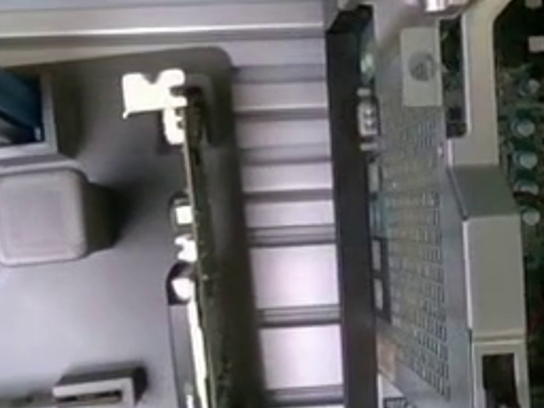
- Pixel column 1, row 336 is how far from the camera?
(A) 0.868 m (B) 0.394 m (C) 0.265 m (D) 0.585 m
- (B) 0.394 m
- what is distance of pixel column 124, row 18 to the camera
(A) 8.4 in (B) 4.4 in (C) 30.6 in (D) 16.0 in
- (D) 16.0 in
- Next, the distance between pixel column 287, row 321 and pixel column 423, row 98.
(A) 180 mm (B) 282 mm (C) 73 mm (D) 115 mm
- (A) 180 mm
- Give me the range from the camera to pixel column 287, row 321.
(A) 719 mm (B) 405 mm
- (B) 405 mm
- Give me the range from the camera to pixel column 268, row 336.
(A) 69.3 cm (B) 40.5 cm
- (B) 40.5 cm
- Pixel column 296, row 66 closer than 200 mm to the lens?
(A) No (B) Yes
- (A) No
